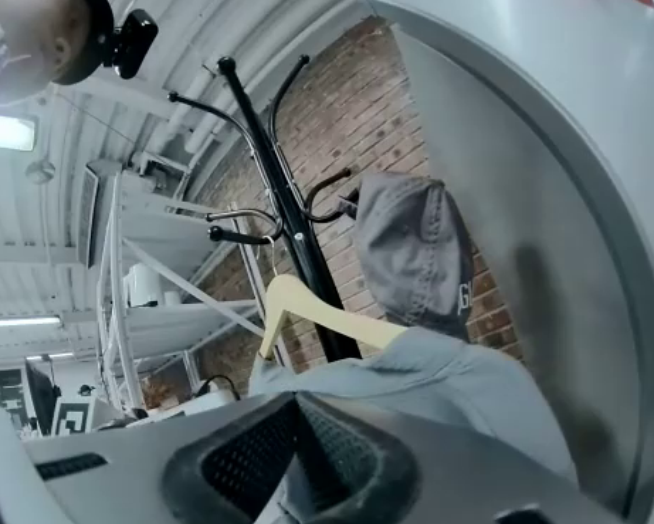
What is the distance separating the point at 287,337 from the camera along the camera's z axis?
97.8cm

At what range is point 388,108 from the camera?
0.814 metres

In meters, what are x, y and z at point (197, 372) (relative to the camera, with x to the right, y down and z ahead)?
(-0.970, 0.832, 1.318)

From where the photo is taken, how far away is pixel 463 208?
0.537 metres

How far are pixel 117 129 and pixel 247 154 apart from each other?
3.427ft

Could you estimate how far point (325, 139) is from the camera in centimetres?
95.6

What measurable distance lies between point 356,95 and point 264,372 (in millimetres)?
1132

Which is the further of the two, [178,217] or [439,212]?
[178,217]

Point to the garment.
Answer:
(449, 377)

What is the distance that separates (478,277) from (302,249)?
59.1 centimetres

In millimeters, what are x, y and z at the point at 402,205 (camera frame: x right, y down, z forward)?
(77, -58, 219)

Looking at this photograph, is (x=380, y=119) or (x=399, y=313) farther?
(x=380, y=119)

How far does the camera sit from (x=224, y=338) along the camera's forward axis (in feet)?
4.045

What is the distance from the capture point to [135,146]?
121.0 centimetres

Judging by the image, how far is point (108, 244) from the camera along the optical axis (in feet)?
2.194

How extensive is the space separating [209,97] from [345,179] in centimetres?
96.8

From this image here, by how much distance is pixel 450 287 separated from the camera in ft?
0.670

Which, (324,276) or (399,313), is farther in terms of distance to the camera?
(324,276)
